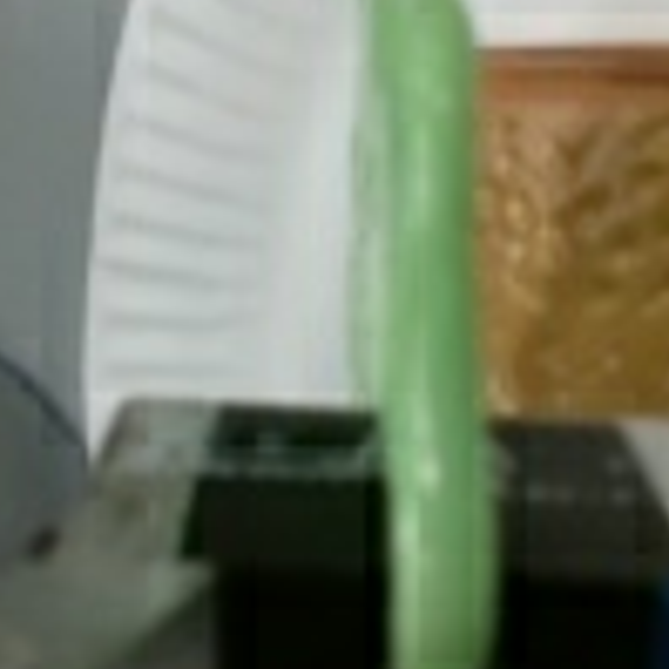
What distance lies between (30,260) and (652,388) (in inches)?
7.25

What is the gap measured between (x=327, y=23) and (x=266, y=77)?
0.014 meters

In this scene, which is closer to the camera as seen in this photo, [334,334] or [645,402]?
[645,402]

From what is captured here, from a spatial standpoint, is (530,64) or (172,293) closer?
(530,64)

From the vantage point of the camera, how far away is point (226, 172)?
0.581 feet

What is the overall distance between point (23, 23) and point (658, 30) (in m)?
0.184

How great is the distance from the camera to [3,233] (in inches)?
10.41

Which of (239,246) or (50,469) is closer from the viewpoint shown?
(239,246)

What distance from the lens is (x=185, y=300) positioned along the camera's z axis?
18.2 cm

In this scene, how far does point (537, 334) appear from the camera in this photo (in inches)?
4.64

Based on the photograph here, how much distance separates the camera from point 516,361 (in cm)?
12.0

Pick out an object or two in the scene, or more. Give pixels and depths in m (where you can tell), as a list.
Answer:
- bread slice (611, 226): 0.112 m
- plate (219, 158): 0.177 m
- lettuce (415, 327)

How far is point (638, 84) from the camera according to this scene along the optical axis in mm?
110

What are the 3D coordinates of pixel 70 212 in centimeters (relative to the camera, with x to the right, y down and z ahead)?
(-6.2, -2.8, 24.3)

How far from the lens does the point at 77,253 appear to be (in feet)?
0.788

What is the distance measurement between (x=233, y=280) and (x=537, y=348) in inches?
2.96

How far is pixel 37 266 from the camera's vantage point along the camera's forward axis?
0.252m

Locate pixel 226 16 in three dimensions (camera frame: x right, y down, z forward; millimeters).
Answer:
(-18, -52, 170)
